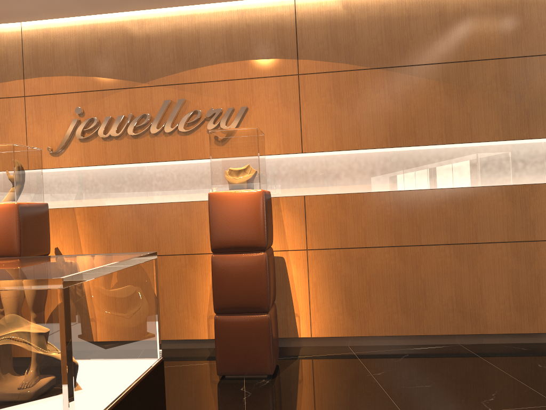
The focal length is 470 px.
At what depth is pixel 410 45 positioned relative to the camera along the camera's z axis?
14.4ft

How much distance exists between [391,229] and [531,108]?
1.66m

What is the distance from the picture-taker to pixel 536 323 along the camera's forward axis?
4.26m

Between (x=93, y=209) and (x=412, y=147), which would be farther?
(x=93, y=209)

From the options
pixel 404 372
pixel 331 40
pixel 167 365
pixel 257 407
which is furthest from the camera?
pixel 331 40

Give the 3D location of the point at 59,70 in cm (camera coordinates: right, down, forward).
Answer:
(-215, -135, 476)

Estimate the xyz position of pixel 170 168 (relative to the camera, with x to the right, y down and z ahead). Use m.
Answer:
(-1.00, -0.36, 4.64)

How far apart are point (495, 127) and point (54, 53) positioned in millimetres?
4323

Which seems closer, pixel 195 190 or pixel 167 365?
pixel 167 365

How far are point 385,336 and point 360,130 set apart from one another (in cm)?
195

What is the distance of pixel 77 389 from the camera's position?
110 centimetres

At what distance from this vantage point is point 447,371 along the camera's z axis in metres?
3.72

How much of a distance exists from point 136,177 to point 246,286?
1747 millimetres

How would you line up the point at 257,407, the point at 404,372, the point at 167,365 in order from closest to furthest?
the point at 257,407 → the point at 404,372 → the point at 167,365

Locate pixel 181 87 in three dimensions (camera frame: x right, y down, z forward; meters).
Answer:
(-0.90, -1.15, 4.62)

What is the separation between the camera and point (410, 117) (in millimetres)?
4380

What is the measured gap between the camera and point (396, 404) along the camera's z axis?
3.16m

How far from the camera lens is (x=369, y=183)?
4427 mm

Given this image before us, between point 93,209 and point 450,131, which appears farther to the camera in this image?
point 93,209

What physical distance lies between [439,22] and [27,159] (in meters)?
3.91

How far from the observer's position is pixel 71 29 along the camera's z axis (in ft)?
15.6

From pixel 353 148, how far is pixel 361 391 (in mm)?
2134

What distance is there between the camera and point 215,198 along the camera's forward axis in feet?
12.3
